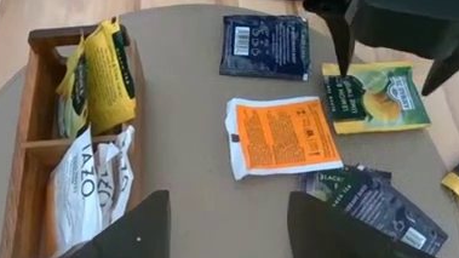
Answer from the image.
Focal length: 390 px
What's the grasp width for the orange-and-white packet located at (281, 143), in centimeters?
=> 7.6 cm
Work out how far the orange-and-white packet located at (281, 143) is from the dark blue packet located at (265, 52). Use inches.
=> 3.4 in
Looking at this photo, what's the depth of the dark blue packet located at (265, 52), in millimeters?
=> 336 mm
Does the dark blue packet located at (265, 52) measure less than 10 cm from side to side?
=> yes
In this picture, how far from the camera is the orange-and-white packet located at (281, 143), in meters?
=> 0.296 m
